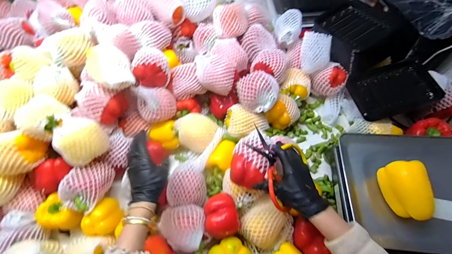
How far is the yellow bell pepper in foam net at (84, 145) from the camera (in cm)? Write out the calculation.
Opposite edges: (51, 141), (110, 141)
True size ~ 13.3 cm
Size in the image = 110 - 51 = 59 px
Focal length ~ 230 px
Depth = focal length * true size / size in the image = 230 * 13.3 / 59 = 51.8 cm
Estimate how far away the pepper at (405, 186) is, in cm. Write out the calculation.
Opposite edges: (416, 160), (416, 220)
True size ~ 11.4 cm
Size in the image = 220 - 160 = 60 px
Depth = focal length * true size / size in the image = 230 * 11.4 / 60 = 43.7 cm
